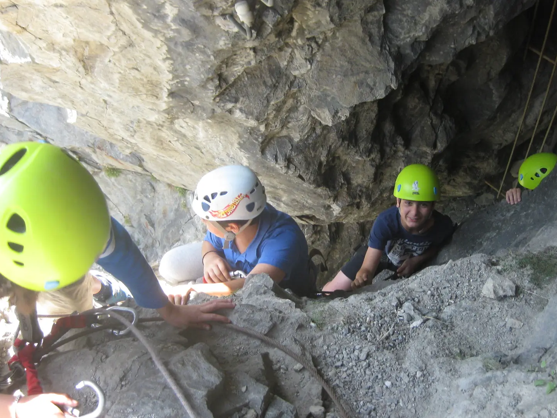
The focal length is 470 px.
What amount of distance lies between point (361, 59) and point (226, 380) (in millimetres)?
2644

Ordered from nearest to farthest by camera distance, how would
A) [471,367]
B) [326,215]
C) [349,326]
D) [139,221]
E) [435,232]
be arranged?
[471,367] < [349,326] < [435,232] < [326,215] < [139,221]

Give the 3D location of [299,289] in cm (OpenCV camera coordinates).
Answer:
(18, 68, 398)

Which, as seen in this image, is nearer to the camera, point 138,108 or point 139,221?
point 138,108

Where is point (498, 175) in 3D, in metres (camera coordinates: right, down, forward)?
(3.18, -0.48, 6.58)

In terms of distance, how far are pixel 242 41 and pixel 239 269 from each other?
1874 millimetres

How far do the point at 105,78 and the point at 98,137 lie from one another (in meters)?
2.73

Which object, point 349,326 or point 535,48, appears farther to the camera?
point 535,48

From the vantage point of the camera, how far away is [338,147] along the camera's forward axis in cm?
472

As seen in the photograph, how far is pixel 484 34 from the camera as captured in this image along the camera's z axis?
3839 mm

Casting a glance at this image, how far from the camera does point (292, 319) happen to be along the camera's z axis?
269cm

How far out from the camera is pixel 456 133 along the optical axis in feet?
17.6

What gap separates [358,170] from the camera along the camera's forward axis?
17.1 feet

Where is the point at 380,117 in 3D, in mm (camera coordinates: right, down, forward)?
(1070, -959, 4888)

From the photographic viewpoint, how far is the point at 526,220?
166 inches

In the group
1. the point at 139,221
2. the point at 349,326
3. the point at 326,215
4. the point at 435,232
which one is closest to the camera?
the point at 349,326

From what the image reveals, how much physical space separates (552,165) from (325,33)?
2929 mm

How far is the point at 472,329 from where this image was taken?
8.09 feet

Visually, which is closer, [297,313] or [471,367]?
[471,367]

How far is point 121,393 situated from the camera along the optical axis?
6.96ft

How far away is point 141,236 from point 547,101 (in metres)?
6.80

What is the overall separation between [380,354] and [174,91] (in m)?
2.69

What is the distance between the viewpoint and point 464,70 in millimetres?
4951
